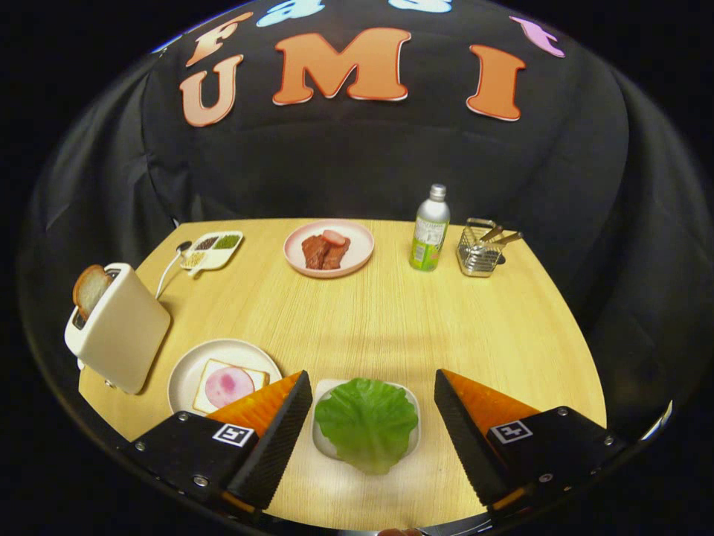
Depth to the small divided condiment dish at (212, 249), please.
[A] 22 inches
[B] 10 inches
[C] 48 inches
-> A
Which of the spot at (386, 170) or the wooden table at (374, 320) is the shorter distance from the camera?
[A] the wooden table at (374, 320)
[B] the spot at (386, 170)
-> A
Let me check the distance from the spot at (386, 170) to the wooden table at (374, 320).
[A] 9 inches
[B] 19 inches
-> B
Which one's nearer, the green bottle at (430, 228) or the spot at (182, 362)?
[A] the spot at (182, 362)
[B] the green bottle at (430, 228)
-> A
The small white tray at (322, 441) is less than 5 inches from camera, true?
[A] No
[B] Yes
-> A
